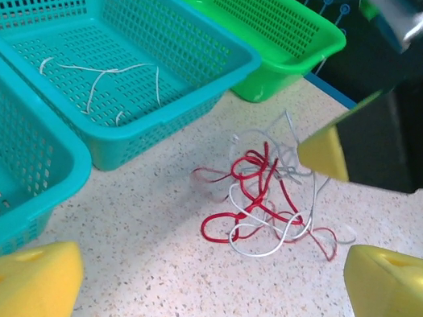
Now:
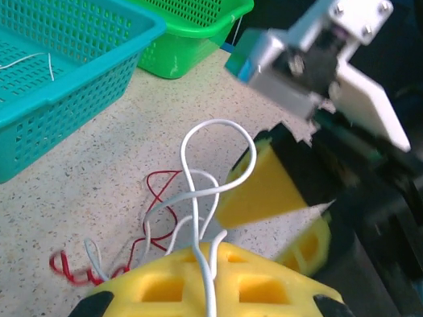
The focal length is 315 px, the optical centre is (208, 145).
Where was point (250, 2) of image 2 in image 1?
[342, 41]
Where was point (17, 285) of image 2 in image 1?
[110, 255]
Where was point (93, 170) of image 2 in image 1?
[176, 175]
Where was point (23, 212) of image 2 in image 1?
[120, 199]
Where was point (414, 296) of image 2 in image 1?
moved
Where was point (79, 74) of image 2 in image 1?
[186, 101]
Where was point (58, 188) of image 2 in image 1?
[147, 184]
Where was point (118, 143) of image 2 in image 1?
[199, 155]
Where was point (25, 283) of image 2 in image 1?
[115, 256]
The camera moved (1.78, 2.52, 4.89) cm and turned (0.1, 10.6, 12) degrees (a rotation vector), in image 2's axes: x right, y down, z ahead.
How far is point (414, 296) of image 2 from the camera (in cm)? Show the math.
Same point in image 1: it moved, so can't triangulate
Depth by eye ≈ 12.4 cm
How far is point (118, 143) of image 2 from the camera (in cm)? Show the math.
Same point in image 1: (199, 155)
Lens distortion: small
Without the rotation = (199, 155) rotated by (-0.1, -10.6, -12) degrees = (143, 164)
Parallax in x = 143 - 118 = 25 px
Pixels from centre = 143 - 208 = -65 px
Depth = (focal length · move right - pixels from centre · move ahead) / parallax = (315 · 1.78 - (-65) · 4.89) / 25 = (560.7 - (-317.85)) / 25 = 878.55 / 25 = 35.1 cm
